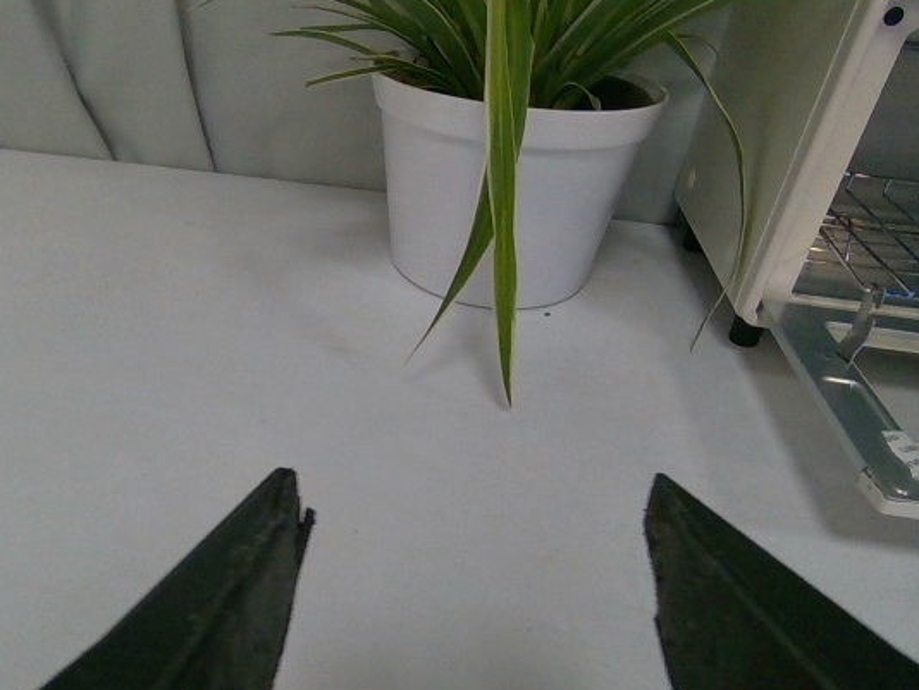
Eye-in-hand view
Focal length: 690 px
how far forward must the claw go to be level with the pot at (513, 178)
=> About 227 mm.
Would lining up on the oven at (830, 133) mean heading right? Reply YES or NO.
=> YES.
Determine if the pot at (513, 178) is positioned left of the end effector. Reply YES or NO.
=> NO.
